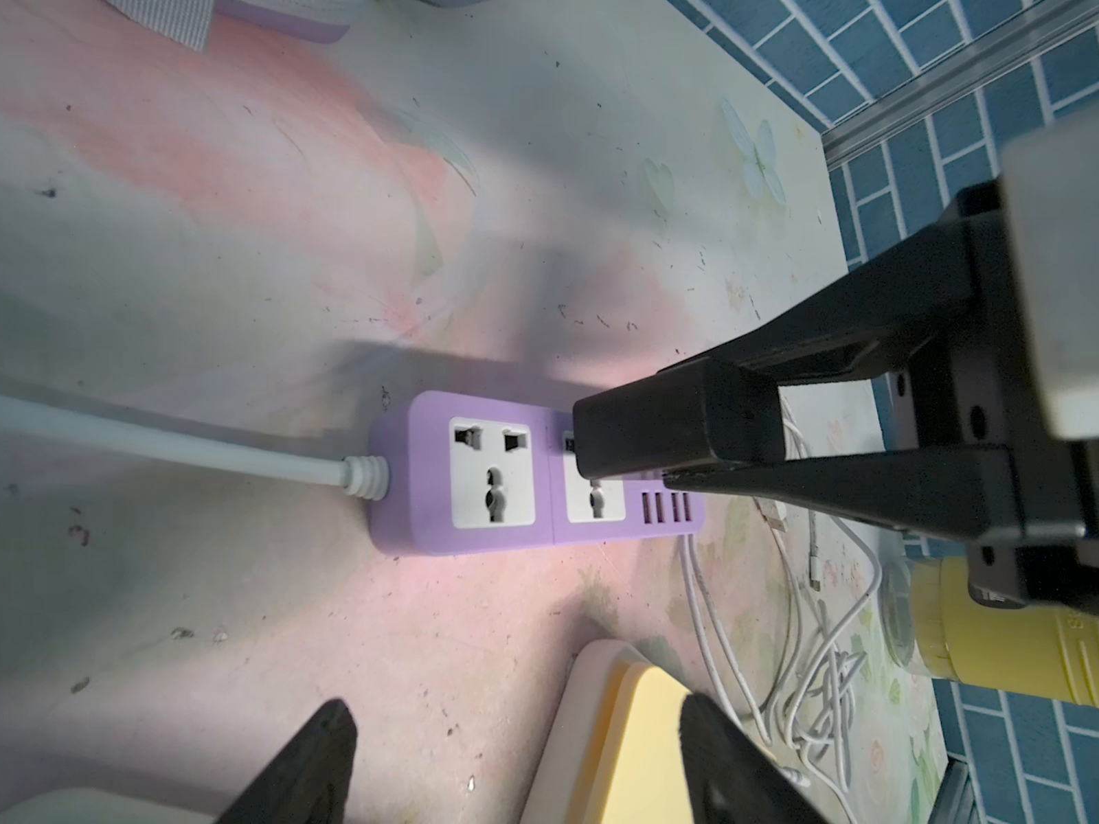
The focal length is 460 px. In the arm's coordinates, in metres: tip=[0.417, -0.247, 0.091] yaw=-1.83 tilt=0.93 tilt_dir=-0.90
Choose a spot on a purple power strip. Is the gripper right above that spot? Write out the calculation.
Purple power strip: pixel (413, 527)
Spot straight below the gripper: (376, 648)
Gap right in the image ≈ -0.002 m
Gap up in the image ≈ 0.035 m
Image right, in the arm's axes = (cos(yaw), sin(yaw)) = (cos(-1.83), sin(-1.83)) = (-0.256, -0.967)
Image up, in the arm's axes = (-sin(yaw), cos(yaw)) = (0.967, -0.256)
Move = gap right · image right + gap up · image up = -0.002 · (-0.256, -0.967) + 0.035 · (0.967, -0.256) = (0.034, -0.007) m
Target = tip + move = (0.417, -0.247) + (0.034, -0.007) = (0.451, -0.254) m
Length of the move = √(0.034² + (-0.007)²) = 0.035 m
Lined up (within 0.02 m)? 0.035 ≥ 0.02, so no
